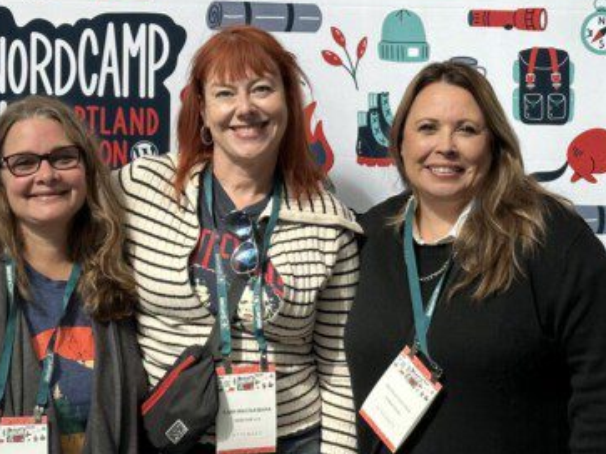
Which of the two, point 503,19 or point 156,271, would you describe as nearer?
point 156,271

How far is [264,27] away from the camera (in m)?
2.52

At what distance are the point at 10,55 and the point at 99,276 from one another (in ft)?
2.70

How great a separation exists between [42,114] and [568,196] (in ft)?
4.12

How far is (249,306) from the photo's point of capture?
1964 mm

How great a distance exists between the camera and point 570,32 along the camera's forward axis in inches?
99.5

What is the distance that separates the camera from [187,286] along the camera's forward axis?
195 cm

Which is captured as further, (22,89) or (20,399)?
(22,89)

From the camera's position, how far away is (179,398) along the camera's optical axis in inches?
75.7

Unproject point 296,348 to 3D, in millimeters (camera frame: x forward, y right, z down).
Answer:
(2053, -13, 229)

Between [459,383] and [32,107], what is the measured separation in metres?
0.91

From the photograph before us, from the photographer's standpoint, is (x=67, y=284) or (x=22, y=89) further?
(x=22, y=89)

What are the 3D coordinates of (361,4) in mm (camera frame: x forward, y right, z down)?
(2523, 135, -516)

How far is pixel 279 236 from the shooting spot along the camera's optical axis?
2.01m

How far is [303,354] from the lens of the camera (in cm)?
207

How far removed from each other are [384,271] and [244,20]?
826 millimetres

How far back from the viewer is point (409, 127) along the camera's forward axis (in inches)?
77.6

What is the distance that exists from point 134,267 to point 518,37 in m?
1.10

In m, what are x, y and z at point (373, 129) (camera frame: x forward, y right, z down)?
(2.56, 0.16, -0.23)

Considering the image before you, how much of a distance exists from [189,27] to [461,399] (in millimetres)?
1149

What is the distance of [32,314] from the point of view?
75.7 inches
